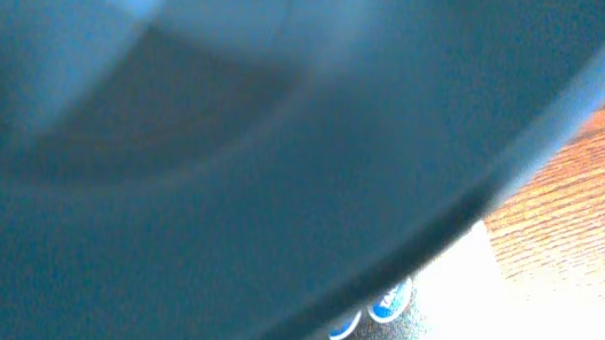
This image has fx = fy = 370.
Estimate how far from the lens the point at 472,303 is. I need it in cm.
10.6 cm.

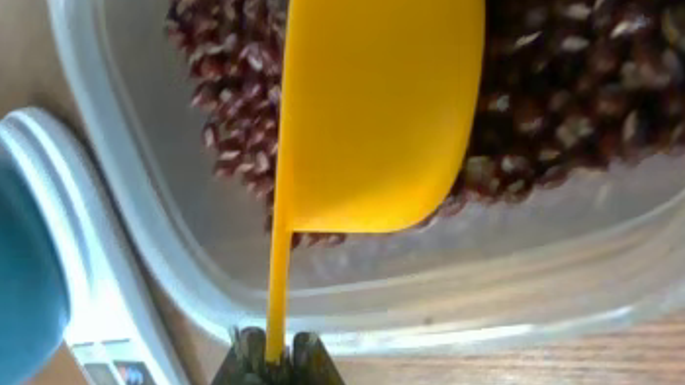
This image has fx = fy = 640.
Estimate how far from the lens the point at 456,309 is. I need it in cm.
9.6 cm.

